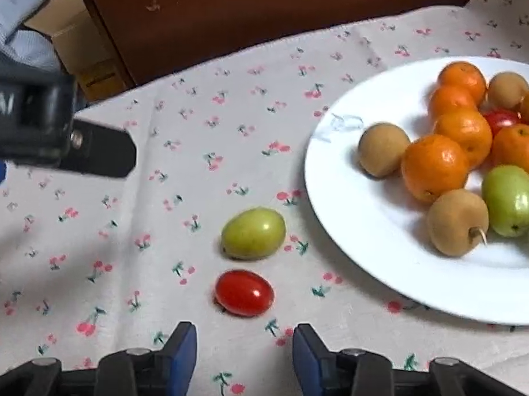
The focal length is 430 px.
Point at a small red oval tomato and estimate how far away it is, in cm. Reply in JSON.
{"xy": [242, 293], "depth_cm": 18.5}
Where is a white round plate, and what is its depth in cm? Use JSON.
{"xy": [507, 282], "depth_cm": 15.0}
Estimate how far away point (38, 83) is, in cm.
9.2
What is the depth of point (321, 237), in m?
0.21
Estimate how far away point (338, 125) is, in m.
0.24
